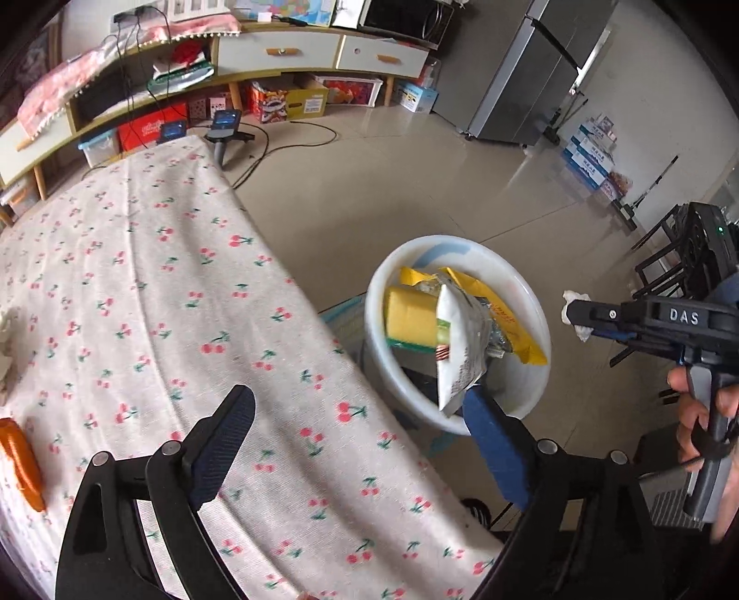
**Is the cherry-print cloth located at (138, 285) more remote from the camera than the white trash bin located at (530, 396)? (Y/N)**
N

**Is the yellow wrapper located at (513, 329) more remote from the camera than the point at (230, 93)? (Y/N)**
N

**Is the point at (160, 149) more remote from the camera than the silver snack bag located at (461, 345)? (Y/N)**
Y

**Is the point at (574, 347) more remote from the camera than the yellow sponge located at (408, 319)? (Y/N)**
Y

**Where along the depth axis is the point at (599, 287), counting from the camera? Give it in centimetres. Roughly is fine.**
99 cm

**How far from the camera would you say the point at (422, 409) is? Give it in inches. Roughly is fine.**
8 in

